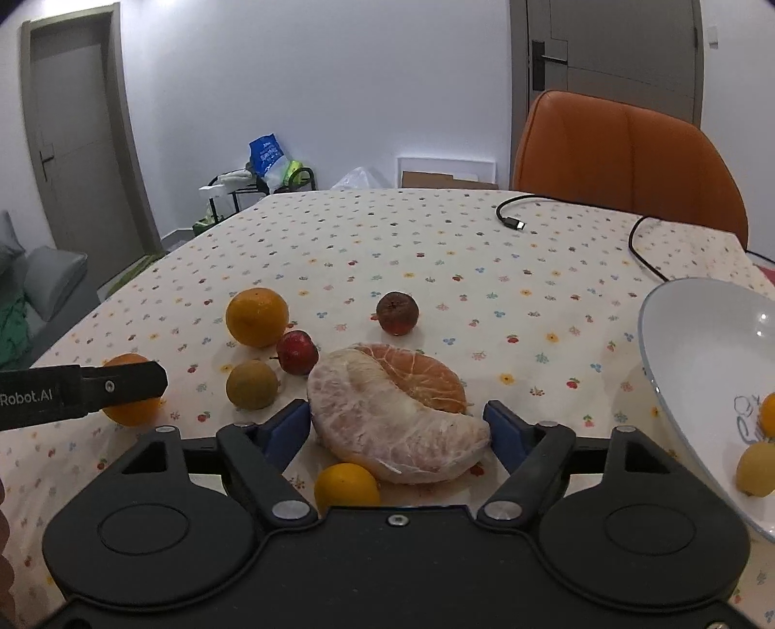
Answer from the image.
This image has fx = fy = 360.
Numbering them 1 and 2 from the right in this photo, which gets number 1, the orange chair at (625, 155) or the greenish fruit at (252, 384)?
The orange chair

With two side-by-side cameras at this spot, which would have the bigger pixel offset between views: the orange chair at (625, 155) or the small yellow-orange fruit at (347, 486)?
The small yellow-orange fruit

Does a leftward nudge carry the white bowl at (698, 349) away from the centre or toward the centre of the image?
Toward the centre

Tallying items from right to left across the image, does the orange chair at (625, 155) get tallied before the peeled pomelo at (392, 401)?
Yes

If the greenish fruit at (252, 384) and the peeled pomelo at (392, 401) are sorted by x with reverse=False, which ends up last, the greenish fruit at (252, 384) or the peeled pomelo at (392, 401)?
The peeled pomelo

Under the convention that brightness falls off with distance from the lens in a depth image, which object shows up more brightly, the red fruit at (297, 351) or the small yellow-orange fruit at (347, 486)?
The small yellow-orange fruit

